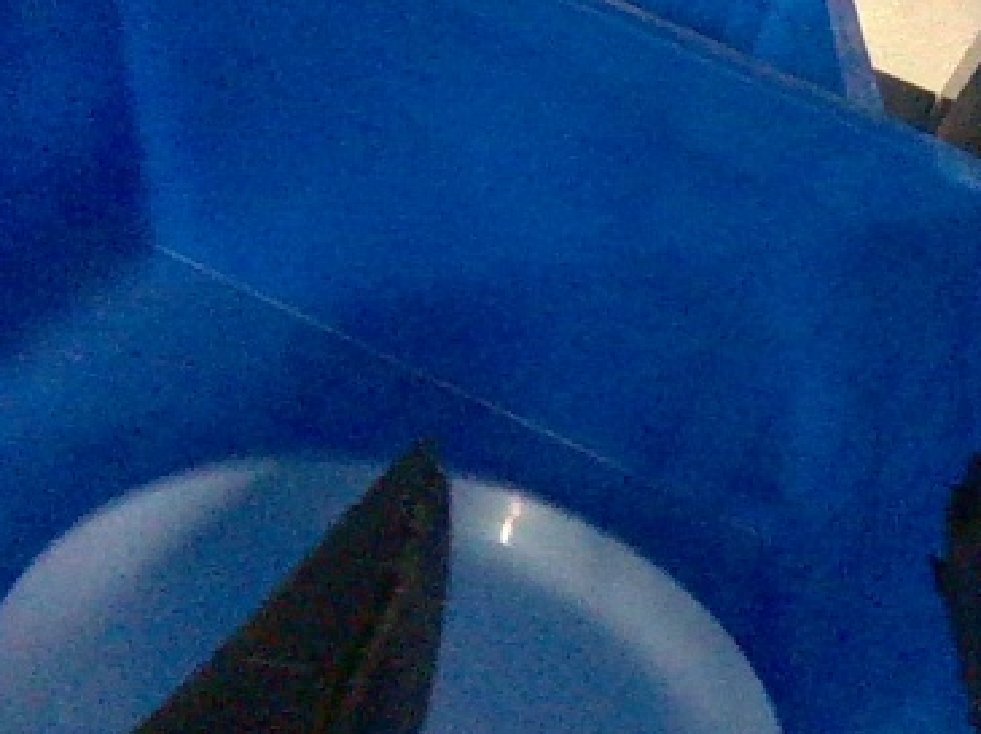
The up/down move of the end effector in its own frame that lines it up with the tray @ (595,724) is 211 mm down.
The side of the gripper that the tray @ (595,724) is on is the left.
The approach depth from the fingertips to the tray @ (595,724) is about 123 mm.
